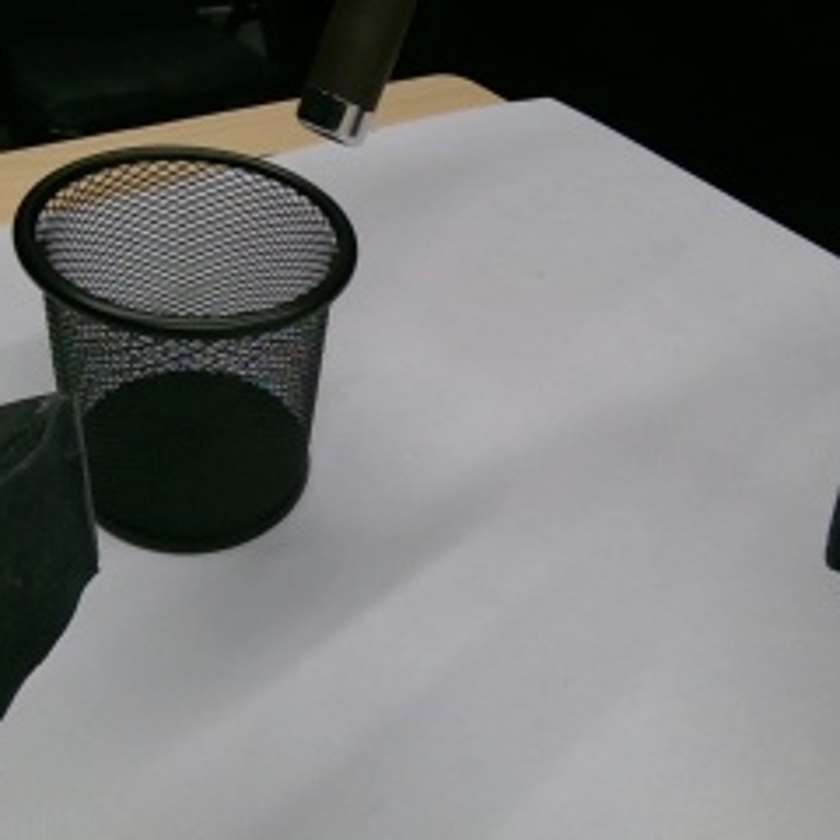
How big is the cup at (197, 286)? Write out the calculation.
Real size ≈ 12.6 cm
Edge pixels: (156, 148), (270, 527)
Size in pixels = sqrt((270 - 156)^2 + (527 - 148)^2) = 396 px
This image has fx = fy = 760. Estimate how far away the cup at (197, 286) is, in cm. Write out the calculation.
Depth = focal length * real size / size in pixels = 760 * 12.6 / 396 = 24.2 cm
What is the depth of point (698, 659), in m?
0.259
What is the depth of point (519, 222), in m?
0.446
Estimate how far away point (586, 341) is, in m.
0.376
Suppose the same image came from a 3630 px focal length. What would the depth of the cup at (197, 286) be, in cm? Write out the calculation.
Depth = focal length * real size / size in pixels = 3630 * 12.6 / 396 = 115.5 cm
